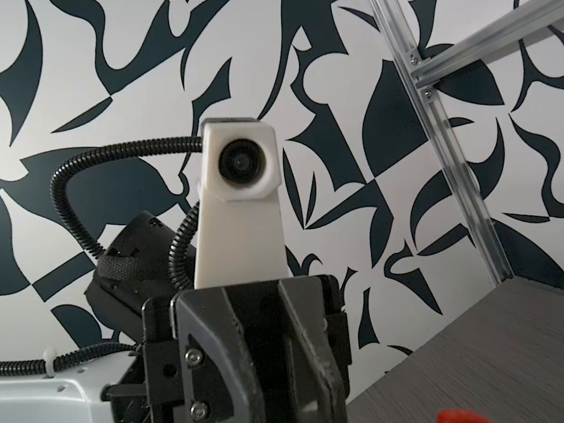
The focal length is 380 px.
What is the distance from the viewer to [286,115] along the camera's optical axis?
69.0 cm

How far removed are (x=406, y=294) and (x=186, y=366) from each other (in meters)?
0.673

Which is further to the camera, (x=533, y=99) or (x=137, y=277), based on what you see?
(x=533, y=99)

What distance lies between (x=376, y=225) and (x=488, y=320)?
0.254 metres

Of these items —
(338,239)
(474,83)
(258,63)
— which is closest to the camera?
(474,83)

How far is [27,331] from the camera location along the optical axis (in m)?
0.633

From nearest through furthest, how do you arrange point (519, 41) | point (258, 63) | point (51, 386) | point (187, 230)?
point (187, 230) → point (51, 386) → point (519, 41) → point (258, 63)

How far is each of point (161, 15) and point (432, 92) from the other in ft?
1.573

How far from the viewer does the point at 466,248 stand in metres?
0.773

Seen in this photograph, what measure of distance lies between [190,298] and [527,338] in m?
0.599

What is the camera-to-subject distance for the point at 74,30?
62.3 centimetres

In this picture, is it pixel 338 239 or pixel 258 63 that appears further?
pixel 338 239

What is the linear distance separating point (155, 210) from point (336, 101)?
1.205 feet

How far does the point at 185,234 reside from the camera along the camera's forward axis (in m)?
0.230

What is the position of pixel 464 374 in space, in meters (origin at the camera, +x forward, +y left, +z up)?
(0.570, -0.287, -0.242)

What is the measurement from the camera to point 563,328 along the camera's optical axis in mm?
541

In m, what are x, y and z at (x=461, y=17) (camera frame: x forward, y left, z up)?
(0.569, -0.264, 0.263)

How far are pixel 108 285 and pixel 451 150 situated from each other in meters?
0.664

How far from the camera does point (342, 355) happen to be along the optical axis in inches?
7.46

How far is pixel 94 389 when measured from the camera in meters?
0.263

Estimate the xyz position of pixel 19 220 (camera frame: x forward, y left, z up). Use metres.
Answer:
(0.622, 0.413, -0.017)

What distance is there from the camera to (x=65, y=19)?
2.032 feet

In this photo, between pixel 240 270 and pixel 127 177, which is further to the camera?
pixel 127 177
